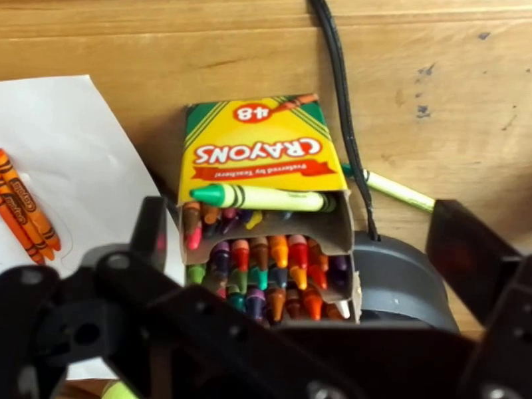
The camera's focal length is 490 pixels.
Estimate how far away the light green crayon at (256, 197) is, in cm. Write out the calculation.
True size ≈ 6.4 cm
Edge pixels: (189, 194), (334, 202)
Apparent size = √((334 - 189)² + (202 - 194)²) = 145 px
Distance from the camera = focal length · true size / apparent size = 490 · 6.4 / 145 = 21.6 cm
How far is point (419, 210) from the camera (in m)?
0.326
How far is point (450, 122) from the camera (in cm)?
28.6
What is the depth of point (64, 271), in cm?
36.1
